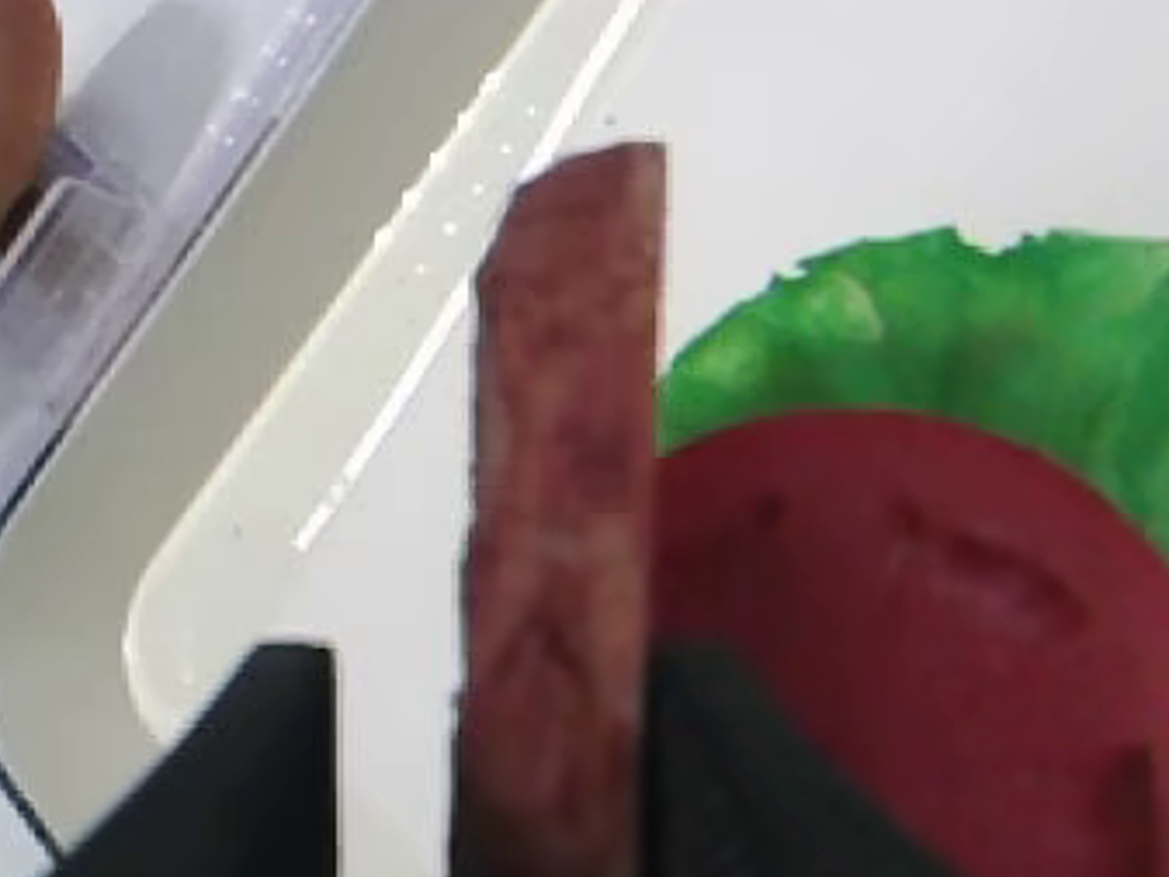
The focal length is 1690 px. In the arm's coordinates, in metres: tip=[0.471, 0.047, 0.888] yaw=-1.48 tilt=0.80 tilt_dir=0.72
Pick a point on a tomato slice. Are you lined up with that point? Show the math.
Tomato slice: pixel (945, 604)
Where the gripper would land, going straight down: (482, 750)
Error right in the picture ≈ 0.017 m
Error up in the picture ≈ 0.017 m
Picture right, in the arm's axes = (cos(yaw), sin(yaw)) = (cos(-1.48), sin(-1.48)) = (0.091, -0.996)
Picture up, in the arm's axes = (-sin(yaw), cos(yaw)) = (0.996, 0.091)
Move = error right × picture right + error up × picture up = 0.017 × (0.091, -0.996) + 0.017 × (0.996, 0.091) = (0.018, -0.015) m
Target = tip + move = (0.471, 0.047) + (0.018, -0.015) = (0.489, 0.032) m
Length of the move = √(0.018² + (-0.015)²) = 0.023 m
Lined up (within 0.02 m)? 0.023 ≥ 0.02, so no
